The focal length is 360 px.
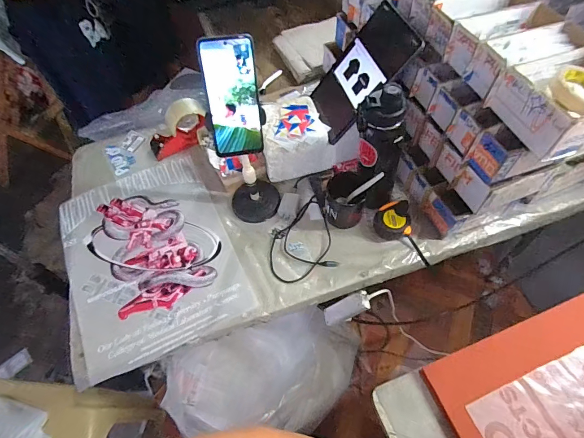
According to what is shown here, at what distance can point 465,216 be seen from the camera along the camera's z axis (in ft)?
2.197

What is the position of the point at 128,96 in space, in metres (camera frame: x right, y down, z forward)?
(-0.676, -0.504, 1.478)

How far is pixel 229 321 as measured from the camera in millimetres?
663

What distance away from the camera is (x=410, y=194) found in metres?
0.775

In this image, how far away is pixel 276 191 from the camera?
31.87 inches

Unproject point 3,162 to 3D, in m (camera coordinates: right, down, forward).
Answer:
(-1.553, -0.303, 1.928)

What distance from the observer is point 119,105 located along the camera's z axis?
147.2 cm

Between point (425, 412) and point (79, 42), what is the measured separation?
1509 millimetres

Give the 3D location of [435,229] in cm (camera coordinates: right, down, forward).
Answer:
(29.6, 2.3, 74.0)

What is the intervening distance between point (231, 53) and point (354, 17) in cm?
51.0

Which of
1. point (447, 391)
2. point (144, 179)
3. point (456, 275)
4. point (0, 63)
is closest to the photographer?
point (447, 391)

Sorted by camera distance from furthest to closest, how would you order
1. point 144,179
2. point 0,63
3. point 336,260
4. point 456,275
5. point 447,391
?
point 0,63, point 456,275, point 144,179, point 336,260, point 447,391

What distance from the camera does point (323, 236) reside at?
75.5cm

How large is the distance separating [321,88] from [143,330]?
2.495ft

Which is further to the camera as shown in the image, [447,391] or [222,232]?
[222,232]

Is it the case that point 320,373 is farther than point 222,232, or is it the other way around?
point 320,373

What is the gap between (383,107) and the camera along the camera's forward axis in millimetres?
587

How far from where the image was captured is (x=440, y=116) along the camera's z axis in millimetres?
667

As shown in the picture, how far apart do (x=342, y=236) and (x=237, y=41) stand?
0.415m

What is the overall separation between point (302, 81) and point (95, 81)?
33.60 inches

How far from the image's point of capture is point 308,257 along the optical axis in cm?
74.2

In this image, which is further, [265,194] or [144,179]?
[144,179]

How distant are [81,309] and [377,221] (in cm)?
60.5
